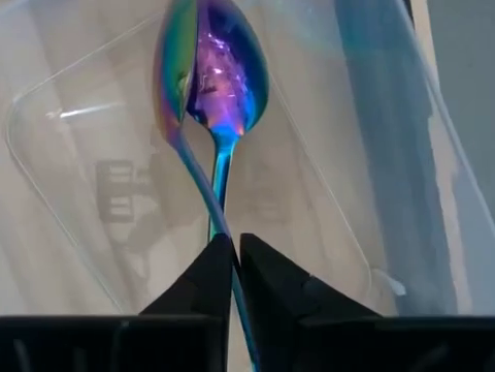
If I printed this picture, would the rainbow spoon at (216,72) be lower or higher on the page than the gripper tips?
In the picture, the rainbow spoon at (216,72) appears higher than the gripper tips.

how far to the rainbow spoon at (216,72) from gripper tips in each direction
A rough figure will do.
The move is 0 inches left, 2 inches up and 1 inch forward.

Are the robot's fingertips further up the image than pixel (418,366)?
Yes.

